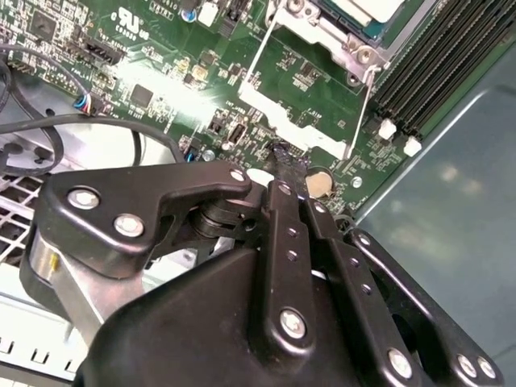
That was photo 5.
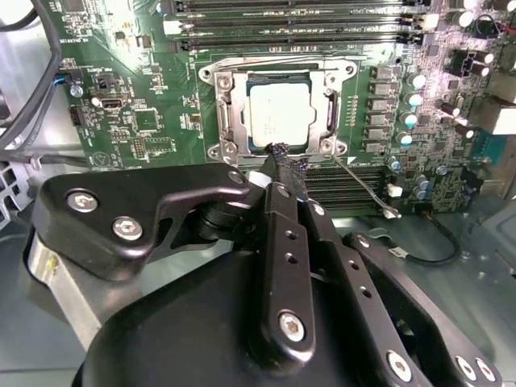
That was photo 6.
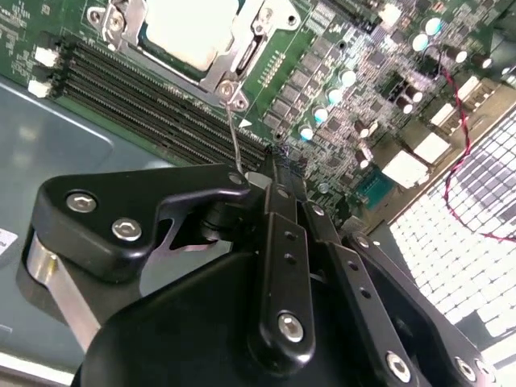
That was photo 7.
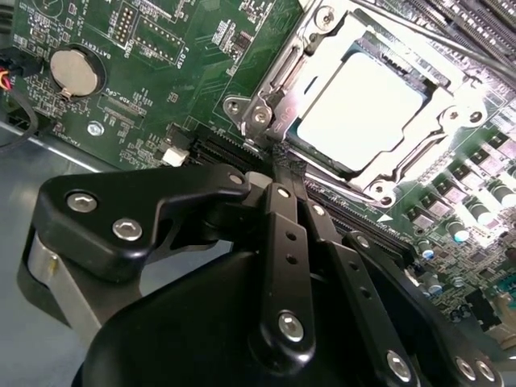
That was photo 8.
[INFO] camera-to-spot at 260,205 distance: 11 centimeters.
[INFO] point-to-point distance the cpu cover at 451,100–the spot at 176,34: 12 centimeters.
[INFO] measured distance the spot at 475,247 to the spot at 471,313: 6 centimeters.
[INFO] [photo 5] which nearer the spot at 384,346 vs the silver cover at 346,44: The spot at 384,346.
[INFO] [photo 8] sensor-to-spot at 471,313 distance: 21 centimeters.
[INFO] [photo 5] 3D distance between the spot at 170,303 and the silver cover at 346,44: 16 centimeters.
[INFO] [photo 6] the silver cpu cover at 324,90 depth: 21 centimeters.
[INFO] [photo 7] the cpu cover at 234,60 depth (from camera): 18 centimeters.
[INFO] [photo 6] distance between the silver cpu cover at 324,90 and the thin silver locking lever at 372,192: 9 centimeters.
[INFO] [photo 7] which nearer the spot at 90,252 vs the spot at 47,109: The spot at 90,252.
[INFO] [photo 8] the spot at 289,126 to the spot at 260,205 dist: 5 centimeters.
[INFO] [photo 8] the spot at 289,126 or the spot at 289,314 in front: The spot at 289,314.
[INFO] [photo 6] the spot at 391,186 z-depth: 24 centimeters.
